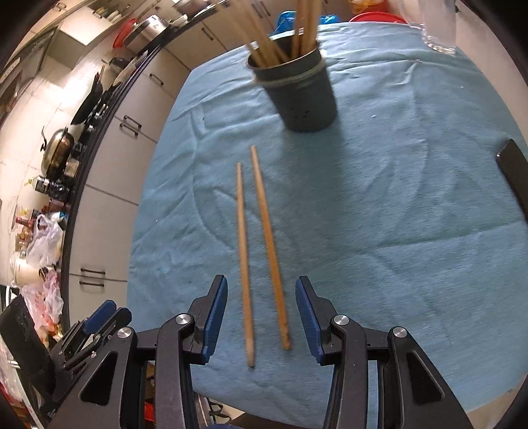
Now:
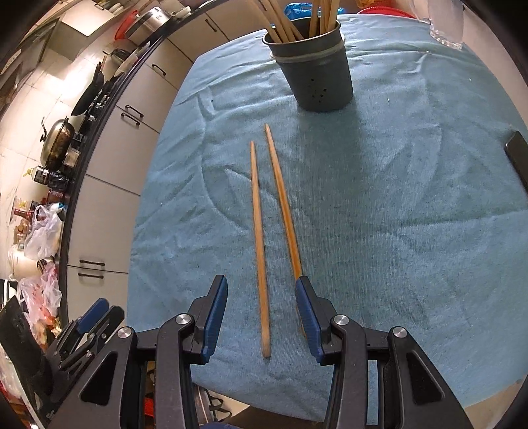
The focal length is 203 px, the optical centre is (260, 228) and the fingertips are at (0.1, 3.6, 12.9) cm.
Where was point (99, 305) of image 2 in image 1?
[106, 307]
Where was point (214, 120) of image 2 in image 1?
[204, 139]
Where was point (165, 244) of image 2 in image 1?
[161, 259]
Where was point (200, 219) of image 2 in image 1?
[191, 238]
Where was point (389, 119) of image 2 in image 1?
[373, 137]
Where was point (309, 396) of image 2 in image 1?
[290, 403]
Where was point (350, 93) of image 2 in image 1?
[334, 111]
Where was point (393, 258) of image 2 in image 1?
[370, 278]
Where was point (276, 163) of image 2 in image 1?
[260, 186]
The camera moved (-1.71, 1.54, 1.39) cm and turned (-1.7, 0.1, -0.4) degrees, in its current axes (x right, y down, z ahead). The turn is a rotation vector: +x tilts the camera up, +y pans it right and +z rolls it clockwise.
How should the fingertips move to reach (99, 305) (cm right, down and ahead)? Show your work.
In image 1: (106, 307)
Lens distortion: too large to triangulate
Depth ≈ 17.4 cm
Right of the camera ≈ -19.5 cm
Down from the camera ≈ 9.4 cm
From the fingertips = (right, down, depth) - fingertips = (-19.5, 9.4, 17.4) - (0.1, 3.6, 12.9) = (-19.6, 5.8, 4.5) cm
Between the fingers? no
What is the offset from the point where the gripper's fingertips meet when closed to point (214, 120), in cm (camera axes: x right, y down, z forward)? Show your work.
In image 1: (204, 139)
Lens distortion: too large to triangulate
Depth ≈ 28.0 cm
Right of the camera ≈ -7.2 cm
Down from the camera ≈ -16.8 cm
From the fingertips = (right, down, depth) - fingertips = (-7.2, -16.8, 28.0) - (0.1, 3.6, 12.9) = (-7.3, -20.4, 15.1) cm
Between the fingers? no
